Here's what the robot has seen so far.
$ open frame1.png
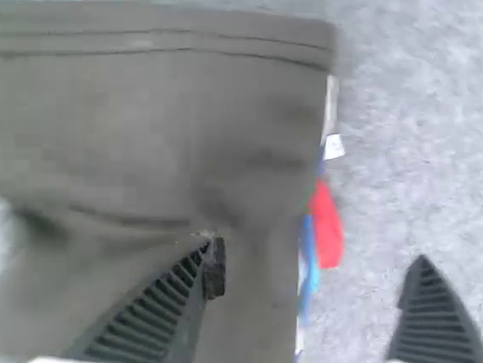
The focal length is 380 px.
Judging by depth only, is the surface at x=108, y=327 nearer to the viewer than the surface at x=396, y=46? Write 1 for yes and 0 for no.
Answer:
1
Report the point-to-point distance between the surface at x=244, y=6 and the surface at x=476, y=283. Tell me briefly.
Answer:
Somewhere around 26.5 centimetres.
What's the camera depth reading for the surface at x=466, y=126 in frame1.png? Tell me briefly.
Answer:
Looks like 28.7 centimetres.
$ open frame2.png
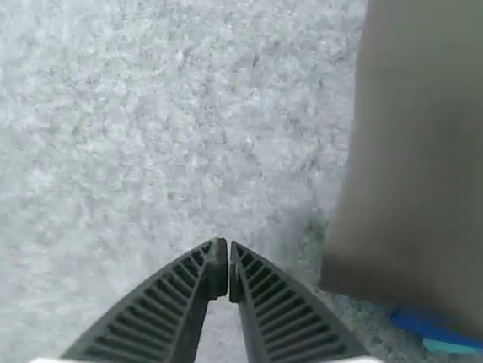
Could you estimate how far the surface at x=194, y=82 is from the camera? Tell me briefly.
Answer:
21.0 centimetres.
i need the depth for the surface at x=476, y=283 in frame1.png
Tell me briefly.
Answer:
It's 29.2 centimetres away.
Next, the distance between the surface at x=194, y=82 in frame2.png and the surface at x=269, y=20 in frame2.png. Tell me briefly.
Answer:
Just about 5.5 centimetres.
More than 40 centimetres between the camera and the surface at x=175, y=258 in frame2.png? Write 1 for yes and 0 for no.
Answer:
0
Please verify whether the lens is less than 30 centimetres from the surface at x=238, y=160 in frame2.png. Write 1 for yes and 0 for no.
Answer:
1
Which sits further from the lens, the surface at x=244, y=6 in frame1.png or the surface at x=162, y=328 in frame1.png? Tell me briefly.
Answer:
The surface at x=244, y=6 in frame1.png is further.
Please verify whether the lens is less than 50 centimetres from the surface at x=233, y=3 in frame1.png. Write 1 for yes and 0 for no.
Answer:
1
